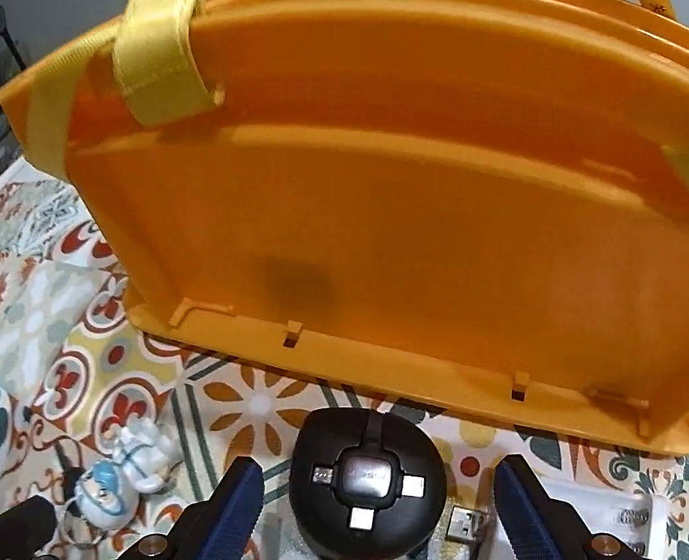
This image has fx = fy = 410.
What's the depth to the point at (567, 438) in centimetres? 14.6
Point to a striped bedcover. Not in frame
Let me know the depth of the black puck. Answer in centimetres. 11.7
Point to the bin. (406, 218)
